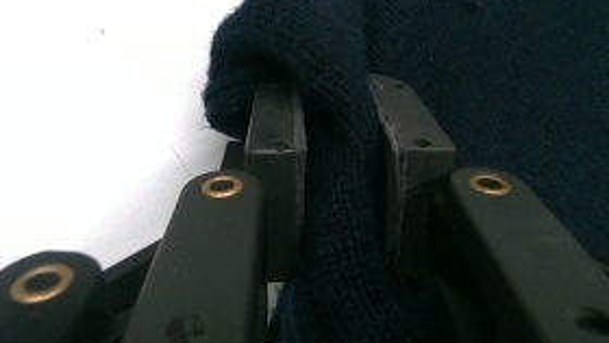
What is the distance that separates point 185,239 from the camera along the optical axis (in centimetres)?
6.4

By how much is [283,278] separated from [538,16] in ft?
0.32

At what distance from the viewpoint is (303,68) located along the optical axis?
0.09 metres

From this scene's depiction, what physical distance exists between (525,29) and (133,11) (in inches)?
4.17

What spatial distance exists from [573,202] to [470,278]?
0.152 feet

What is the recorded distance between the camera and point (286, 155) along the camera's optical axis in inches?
3.10

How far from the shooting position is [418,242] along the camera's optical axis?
0.271 ft

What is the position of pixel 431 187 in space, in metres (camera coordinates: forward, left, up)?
(0.081, -0.022, -0.003)

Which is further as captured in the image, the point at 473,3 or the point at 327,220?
the point at 473,3

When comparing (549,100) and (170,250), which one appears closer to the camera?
(170,250)

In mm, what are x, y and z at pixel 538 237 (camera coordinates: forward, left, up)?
(64, -32, -9)

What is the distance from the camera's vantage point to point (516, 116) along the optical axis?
10.8 centimetres

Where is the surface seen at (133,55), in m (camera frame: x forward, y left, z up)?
(0.124, 0.045, 0.031)

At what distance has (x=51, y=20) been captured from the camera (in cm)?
12.8

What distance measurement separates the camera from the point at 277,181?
80 millimetres

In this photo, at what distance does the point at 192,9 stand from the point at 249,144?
69 millimetres

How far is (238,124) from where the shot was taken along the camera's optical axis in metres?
0.10

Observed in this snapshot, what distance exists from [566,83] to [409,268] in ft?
0.21

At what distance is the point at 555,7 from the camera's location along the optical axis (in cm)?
12.3

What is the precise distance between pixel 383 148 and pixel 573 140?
0.160ft

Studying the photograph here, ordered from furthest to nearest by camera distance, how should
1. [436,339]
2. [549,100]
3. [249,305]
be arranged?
[549,100]
[436,339]
[249,305]

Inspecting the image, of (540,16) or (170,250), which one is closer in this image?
(170,250)

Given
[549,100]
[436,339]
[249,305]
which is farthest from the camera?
[549,100]
